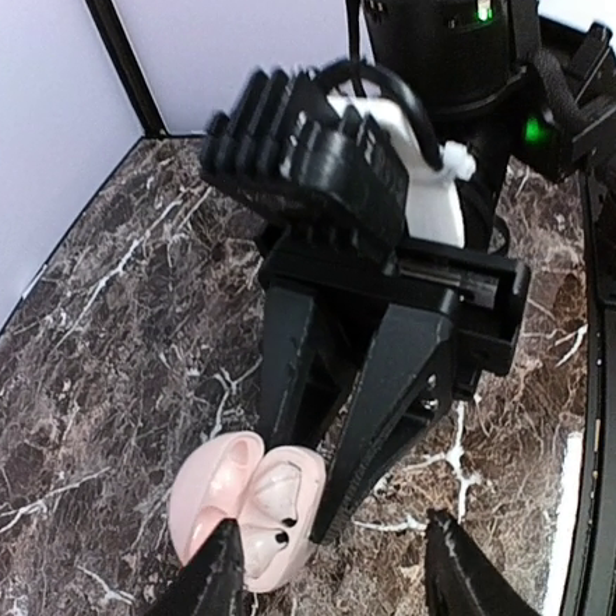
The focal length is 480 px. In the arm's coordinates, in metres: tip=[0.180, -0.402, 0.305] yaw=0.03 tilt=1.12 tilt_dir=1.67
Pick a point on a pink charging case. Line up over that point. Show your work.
Pink charging case: pixel (229, 479)
Going straight down, the gripper lands at: (390, 592)
Error right in the picture: about -0.035 m
Error up in the picture: about 0.022 m
Picture right, in the arm's axes = (cos(yaw), sin(yaw)) = (cos(0.03), sin(0.03)) = (1.000, 0.030)
Picture up, in the arm's axes = (-sin(yaw), cos(yaw)) = (-0.030, 1.000)
Move = error right * picture right + error up * picture up = -0.035 * (1.000, 0.030) + 0.022 * (-0.030, 1.000) = (-0.036, 0.021) m
Target = tip + move = (0.180, -0.402) + (-0.036, 0.021) = (0.144, -0.381) m
Length of the move = sqrt((-0.036)^2 + 0.021^2) = 0.042 m
Already lined up (within 0.02 m)? 0.042 >= 0.02, so no
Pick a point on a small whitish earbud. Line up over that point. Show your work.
Small whitish earbud: pixel (267, 545)
Going straight down, the gripper lands at: (390, 592)
Error right in the picture: about -0.025 m
Error up in the picture: about 0.004 m
Picture right, in the arm's axes = (cos(yaw), sin(yaw)) = (cos(0.03), sin(0.03)) = (1.000, 0.030)
Picture up, in the arm's axes = (-sin(yaw), cos(yaw)) = (-0.030, 1.000)
Move = error right * picture right + error up * picture up = -0.025 * (1.000, 0.030) + 0.004 * (-0.030, 1.000) = (-0.025, 0.003) m
Target = tip + move = (0.180, -0.402) + (-0.025, 0.003) = (0.155, -0.399) m
Length of the move = sqrt((-0.025)^2 + 0.003^2) = 0.025 m
Already lined up (within 0.02 m)? 0.025 >= 0.02, so no
